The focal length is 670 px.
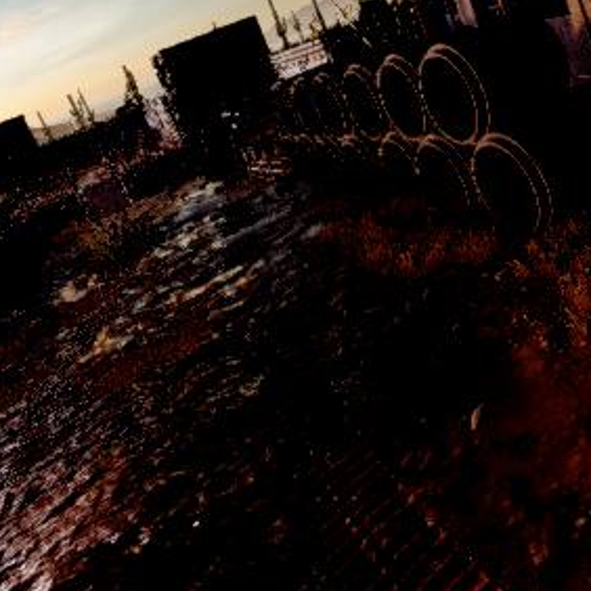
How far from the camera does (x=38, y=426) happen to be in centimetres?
826

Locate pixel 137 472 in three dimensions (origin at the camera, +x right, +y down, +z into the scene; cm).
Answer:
(-131, 142, 619)

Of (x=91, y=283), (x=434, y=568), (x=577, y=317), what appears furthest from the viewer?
(x=91, y=283)

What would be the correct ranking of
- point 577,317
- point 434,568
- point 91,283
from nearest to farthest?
point 434,568
point 577,317
point 91,283

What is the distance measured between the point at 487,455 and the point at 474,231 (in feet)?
10.8

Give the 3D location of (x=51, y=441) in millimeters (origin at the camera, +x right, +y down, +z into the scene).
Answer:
(-2549, 1436, 7718)

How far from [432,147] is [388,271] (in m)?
1.83

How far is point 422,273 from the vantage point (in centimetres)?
747

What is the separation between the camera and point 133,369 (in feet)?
27.7

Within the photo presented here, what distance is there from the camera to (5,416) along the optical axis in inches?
358

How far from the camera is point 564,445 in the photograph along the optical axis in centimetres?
436

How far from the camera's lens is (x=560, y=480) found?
4160 mm

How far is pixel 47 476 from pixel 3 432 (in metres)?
1.99

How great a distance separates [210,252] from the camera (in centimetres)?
1257

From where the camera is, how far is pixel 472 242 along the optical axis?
7062 mm

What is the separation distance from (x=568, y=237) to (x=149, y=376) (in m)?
4.94

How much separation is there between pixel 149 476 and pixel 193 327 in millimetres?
3217

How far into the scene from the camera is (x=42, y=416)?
8.48 meters

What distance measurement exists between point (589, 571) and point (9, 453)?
6276 millimetres

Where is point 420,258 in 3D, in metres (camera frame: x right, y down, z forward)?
(1.45, -0.47, 7.66)

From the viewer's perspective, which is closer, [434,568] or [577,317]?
[434,568]
